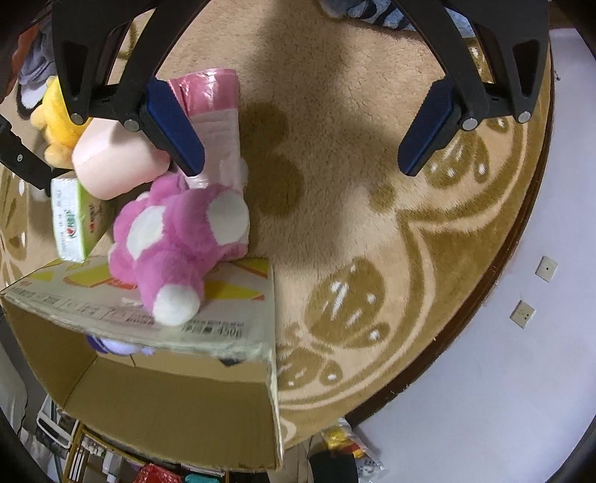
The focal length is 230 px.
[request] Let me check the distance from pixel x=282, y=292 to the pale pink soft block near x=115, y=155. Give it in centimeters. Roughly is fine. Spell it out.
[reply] seventeen centimetres
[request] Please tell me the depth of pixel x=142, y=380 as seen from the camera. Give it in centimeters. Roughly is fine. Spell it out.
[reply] sixteen centimetres
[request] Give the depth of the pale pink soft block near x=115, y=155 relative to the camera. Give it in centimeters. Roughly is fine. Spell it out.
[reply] ten centimetres
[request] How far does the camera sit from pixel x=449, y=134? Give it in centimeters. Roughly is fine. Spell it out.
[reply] seven centimetres
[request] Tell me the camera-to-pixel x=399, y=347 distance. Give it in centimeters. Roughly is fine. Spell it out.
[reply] twenty-four centimetres
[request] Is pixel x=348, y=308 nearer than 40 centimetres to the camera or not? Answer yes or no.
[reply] yes
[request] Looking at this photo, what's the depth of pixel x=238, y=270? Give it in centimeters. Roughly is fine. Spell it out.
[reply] sixteen centimetres
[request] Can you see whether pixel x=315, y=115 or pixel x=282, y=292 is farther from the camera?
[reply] pixel x=282, y=292
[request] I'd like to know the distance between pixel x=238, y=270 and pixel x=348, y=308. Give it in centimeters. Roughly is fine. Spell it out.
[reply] twelve centimetres
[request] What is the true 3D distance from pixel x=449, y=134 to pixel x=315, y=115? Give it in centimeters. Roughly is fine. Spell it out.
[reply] eleven centimetres
